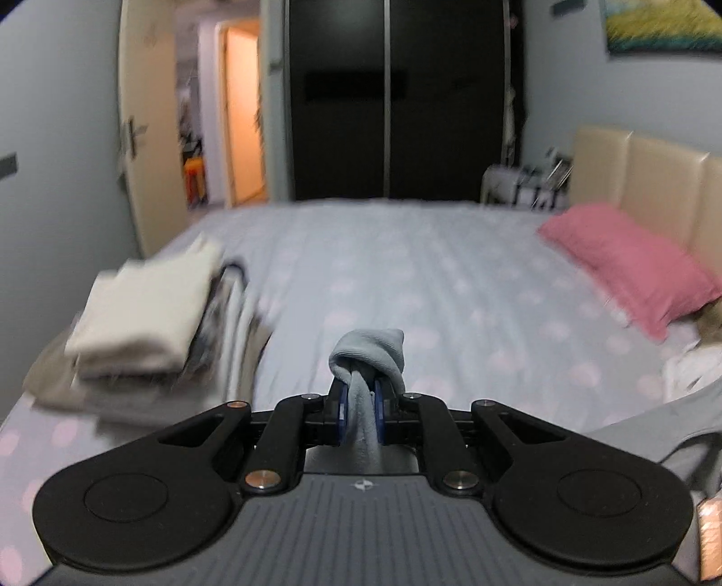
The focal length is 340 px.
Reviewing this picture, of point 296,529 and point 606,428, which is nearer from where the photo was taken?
point 296,529

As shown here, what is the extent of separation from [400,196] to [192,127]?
104.53 inches

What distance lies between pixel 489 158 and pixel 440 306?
1833mm

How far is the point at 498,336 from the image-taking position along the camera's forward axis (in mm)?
653

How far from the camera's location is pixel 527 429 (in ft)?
0.26

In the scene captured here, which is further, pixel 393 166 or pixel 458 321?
pixel 393 166

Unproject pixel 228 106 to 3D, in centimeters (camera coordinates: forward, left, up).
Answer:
(264.8, 132.7, 193.6)

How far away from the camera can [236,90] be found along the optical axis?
2.57 metres

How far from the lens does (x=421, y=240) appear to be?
1.11m

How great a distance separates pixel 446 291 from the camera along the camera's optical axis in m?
0.81

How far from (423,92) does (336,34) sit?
2.306ft

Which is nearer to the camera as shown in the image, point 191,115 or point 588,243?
point 588,243

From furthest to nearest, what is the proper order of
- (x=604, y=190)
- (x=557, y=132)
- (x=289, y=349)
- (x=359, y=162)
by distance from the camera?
(x=359, y=162), (x=557, y=132), (x=604, y=190), (x=289, y=349)

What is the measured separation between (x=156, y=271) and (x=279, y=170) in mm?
1906

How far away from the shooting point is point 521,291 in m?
0.81

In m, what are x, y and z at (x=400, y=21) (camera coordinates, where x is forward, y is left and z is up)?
(1.588, -0.233, 1.853)

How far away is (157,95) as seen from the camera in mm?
1526

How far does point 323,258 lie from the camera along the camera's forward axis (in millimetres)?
985

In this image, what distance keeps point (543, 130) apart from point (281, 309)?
210.3 centimetres

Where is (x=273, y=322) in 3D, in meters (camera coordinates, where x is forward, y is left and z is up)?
(0.697, 0.194, -0.036)

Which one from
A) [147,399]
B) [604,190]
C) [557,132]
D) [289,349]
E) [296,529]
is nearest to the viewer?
[296,529]

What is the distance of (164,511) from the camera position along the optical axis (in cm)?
4.4

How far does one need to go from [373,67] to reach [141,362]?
2187 millimetres
